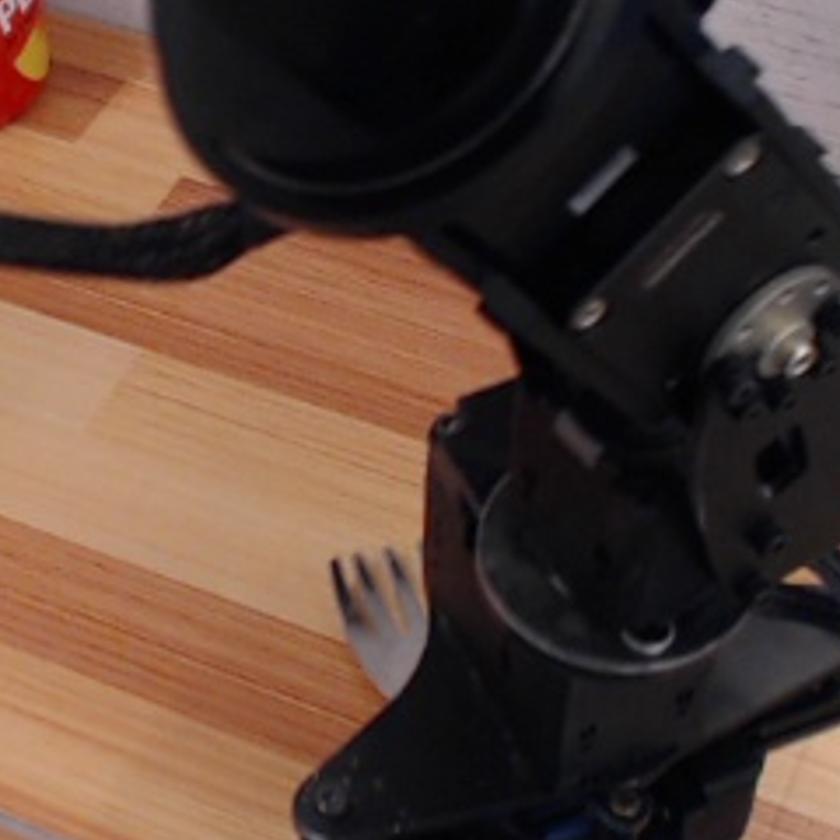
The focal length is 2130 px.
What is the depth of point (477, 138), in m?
0.189
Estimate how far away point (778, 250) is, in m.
0.232
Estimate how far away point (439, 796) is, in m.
0.332
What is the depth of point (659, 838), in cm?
36.5
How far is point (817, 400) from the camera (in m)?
0.257
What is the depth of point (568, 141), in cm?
18.5
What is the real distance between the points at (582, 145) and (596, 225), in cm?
1.6
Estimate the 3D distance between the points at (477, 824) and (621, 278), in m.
0.144
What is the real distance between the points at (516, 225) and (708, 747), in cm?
16.5
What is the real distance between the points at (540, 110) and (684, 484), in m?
0.102
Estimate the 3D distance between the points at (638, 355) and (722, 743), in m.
0.140
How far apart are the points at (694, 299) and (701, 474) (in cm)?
3.5
